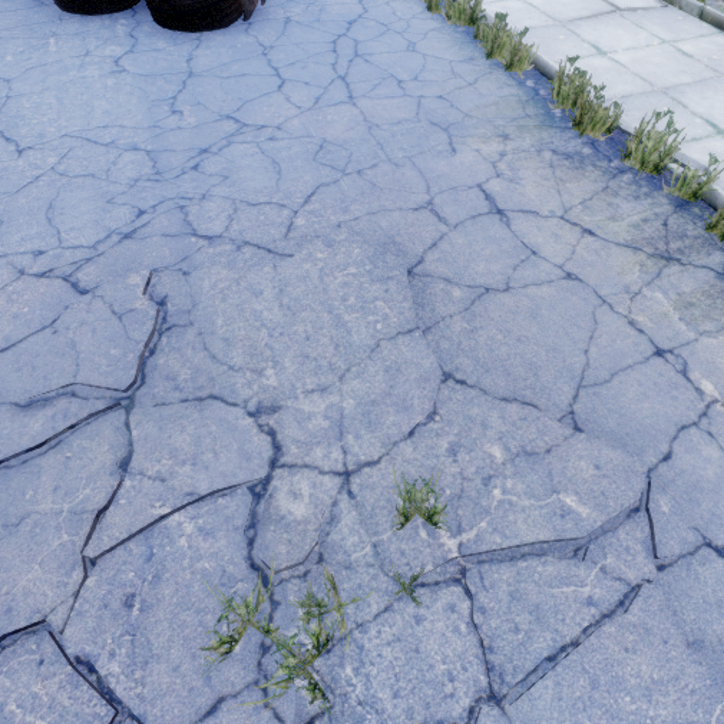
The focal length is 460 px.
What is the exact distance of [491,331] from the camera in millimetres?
3220

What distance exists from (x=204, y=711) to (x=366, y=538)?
3.33ft

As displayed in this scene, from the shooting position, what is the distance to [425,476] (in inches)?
103

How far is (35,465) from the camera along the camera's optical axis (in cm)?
268

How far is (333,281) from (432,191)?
1.48 m

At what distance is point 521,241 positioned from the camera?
377 cm

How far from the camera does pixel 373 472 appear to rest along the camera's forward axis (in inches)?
104

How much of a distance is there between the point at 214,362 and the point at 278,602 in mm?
1561

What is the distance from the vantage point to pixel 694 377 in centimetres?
298

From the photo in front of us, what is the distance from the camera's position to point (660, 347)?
3.12m

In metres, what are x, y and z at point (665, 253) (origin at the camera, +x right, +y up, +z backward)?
(2.48, 0.88, -3.68)

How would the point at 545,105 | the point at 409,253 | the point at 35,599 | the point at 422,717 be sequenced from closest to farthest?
the point at 422,717, the point at 35,599, the point at 409,253, the point at 545,105

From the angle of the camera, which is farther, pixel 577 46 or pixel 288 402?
pixel 577 46

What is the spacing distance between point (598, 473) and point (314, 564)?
1620 mm

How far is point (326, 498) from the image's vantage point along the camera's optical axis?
8.34 feet

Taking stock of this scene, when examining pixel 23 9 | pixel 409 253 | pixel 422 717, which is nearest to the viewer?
pixel 422 717

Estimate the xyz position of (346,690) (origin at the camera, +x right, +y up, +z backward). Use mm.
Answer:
(-68, -1464, -2020)

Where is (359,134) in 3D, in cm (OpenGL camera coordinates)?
(-2, 232, -472)

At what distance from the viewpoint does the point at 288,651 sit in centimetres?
201

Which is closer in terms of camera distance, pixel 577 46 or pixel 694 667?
pixel 694 667

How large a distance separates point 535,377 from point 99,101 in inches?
211

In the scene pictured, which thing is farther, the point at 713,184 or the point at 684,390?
the point at 713,184

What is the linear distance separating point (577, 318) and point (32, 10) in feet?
27.1
